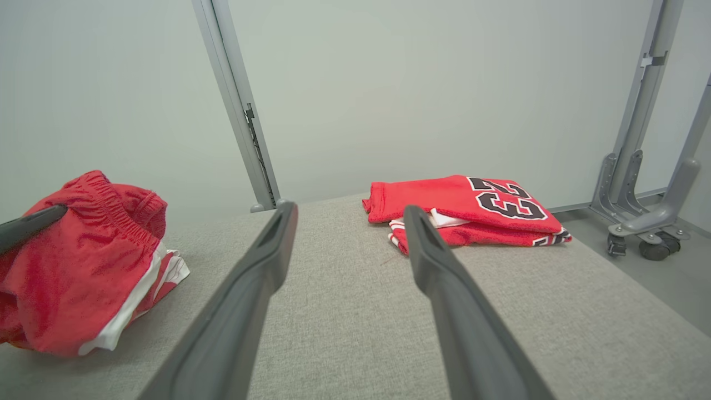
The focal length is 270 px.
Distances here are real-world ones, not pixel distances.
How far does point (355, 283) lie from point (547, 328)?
0.533ft

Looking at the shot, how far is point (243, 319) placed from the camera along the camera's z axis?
0.064 metres

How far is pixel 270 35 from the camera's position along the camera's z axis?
1.839 feet

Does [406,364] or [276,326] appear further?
[276,326]

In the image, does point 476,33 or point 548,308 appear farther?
point 476,33

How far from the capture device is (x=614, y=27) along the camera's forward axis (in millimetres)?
624

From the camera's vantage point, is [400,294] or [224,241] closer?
[400,294]

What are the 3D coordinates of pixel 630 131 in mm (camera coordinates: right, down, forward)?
(760, -177, 709)

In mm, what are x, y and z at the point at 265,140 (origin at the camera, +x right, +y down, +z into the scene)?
(-214, -136, 658)

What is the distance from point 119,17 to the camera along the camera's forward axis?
0.511 metres

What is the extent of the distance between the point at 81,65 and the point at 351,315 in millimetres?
746

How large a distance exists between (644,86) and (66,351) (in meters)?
1.148

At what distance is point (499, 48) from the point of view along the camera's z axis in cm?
62.1

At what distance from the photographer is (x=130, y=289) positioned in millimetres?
221

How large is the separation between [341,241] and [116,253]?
21.4cm

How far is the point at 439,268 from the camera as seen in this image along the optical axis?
79mm

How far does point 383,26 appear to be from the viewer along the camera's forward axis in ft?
1.894

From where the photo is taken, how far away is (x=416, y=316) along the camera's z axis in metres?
0.229

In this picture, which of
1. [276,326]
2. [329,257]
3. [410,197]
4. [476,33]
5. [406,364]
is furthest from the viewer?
[476,33]

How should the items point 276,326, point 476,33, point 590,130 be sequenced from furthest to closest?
point 590,130
point 476,33
point 276,326

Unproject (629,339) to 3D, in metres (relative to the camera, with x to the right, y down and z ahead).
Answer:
(0.206, 0.107, 0.190)

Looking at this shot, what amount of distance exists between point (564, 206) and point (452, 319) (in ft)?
3.346

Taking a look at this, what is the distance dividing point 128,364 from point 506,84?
0.833 metres
